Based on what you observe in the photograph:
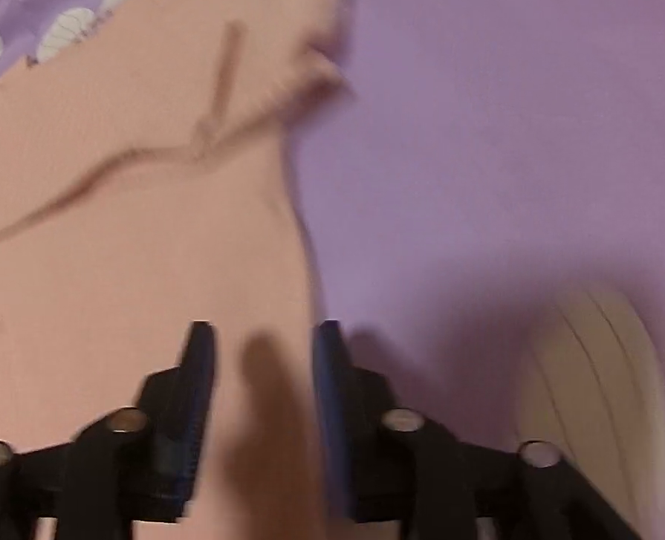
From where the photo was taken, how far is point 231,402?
0.141 metres

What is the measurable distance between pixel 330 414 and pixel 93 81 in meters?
0.256

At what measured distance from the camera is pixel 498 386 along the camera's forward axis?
12.7 centimetres

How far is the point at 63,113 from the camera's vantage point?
0.763 feet

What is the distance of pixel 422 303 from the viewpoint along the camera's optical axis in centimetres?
14.5

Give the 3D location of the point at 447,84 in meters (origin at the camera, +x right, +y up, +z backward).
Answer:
(0.050, 0.076, -0.177)

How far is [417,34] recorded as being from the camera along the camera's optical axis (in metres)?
0.194

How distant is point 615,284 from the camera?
0.416 ft

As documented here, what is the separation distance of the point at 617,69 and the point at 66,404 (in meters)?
0.269

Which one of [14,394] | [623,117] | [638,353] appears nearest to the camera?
[638,353]

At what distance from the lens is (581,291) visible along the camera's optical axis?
13.0cm

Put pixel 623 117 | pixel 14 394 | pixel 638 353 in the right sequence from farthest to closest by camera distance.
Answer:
pixel 14 394 > pixel 623 117 > pixel 638 353

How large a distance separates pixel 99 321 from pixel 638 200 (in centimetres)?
21.1

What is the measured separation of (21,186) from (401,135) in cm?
21.8

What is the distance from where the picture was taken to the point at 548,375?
0.406 feet

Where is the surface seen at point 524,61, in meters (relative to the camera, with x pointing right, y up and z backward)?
(0.086, 0.086, -0.171)

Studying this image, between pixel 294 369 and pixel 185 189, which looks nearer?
pixel 294 369

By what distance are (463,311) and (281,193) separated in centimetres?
7.8

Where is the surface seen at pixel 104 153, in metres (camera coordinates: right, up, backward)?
(-0.112, 0.056, -0.201)

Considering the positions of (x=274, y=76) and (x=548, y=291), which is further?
(x=274, y=76)

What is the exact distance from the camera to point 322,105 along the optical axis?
0.192 metres

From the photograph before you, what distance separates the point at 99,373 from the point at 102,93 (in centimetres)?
16.5

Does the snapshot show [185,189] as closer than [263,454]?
No
